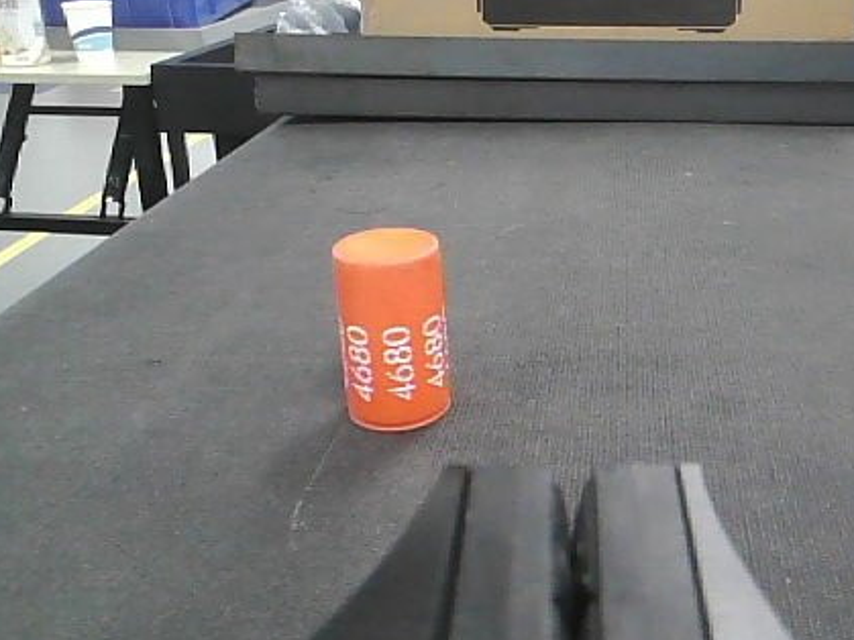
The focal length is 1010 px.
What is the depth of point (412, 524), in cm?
9.6
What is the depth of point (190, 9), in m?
1.496
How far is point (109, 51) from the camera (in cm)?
141.0
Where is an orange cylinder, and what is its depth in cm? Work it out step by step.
Position in the image: (388, 270)
Edges: (385, 228), (403, 429)
Size in the image = √((403 − 385)² + (429 − 228)²) = 202 px
True size ≈ 8.5 cm
Depth = focal length × true size / size in the image = 1010 × 8.5 / 202 = 42.5 cm
